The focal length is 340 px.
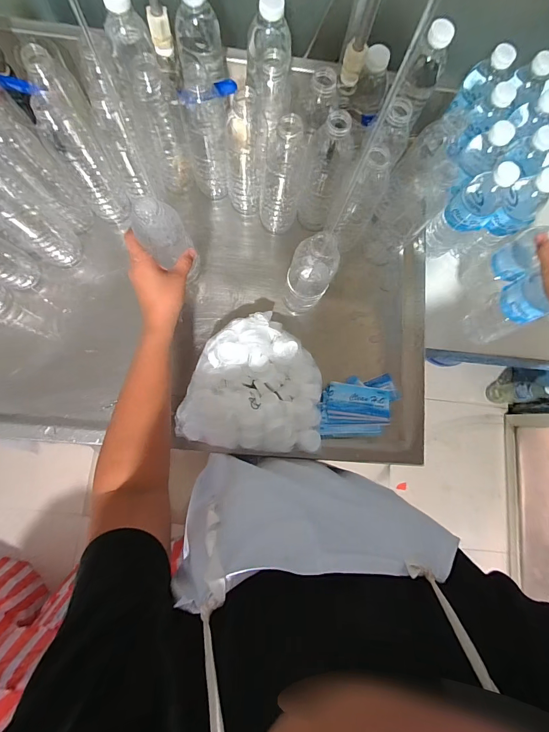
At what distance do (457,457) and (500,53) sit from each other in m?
1.364

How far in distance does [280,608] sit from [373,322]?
1.490ft

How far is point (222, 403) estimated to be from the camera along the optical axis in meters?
0.503

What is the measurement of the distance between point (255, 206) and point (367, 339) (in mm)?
294

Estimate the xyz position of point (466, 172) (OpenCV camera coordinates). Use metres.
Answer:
(0.302, -0.304, 0.541)

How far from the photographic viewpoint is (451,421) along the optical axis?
4.860ft

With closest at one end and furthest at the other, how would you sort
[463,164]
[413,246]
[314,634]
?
[314,634], [463,164], [413,246]

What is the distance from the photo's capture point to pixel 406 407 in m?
0.578

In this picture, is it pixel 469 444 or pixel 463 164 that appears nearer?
pixel 463 164

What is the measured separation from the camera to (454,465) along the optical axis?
4.777 feet

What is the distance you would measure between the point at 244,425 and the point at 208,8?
552mm

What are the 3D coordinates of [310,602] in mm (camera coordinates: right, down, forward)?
(29, 190, 276)

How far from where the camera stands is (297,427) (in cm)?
52.6

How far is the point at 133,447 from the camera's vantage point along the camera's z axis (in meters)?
0.395

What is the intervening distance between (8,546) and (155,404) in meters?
1.532

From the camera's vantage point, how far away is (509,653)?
32.2 cm

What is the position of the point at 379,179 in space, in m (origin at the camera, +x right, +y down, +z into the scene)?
(0.133, -0.238, 0.437)

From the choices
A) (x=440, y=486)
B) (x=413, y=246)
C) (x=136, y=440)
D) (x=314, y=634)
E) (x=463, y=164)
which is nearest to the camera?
(x=314, y=634)

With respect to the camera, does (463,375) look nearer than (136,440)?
No

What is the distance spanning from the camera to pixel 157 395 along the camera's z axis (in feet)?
1.400

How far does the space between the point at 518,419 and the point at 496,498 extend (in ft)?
1.130

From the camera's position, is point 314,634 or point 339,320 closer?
point 314,634

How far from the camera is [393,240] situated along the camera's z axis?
0.603m
